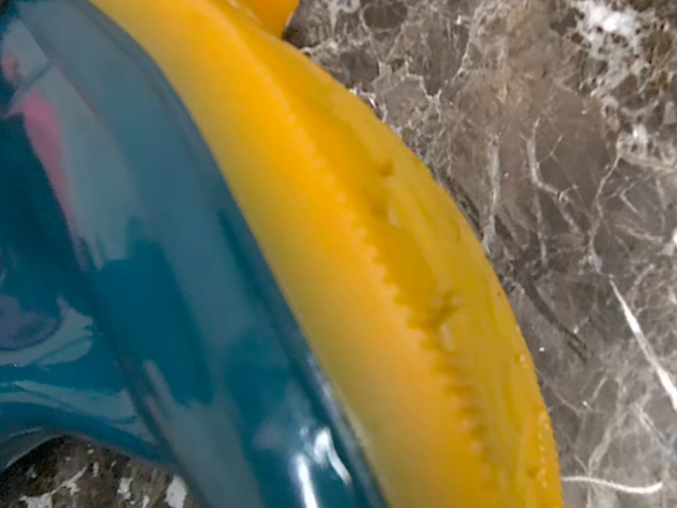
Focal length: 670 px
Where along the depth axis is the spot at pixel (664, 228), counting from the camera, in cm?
Around 15.1 centimetres

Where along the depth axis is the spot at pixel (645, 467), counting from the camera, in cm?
Around 13.6 centimetres

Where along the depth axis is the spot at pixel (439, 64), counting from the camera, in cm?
Around 19.1 centimetres

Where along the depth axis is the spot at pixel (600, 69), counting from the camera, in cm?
Around 17.1 centimetres

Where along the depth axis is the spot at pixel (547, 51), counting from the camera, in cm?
Around 17.9 centimetres

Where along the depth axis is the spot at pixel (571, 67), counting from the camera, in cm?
Around 17.4 centimetres

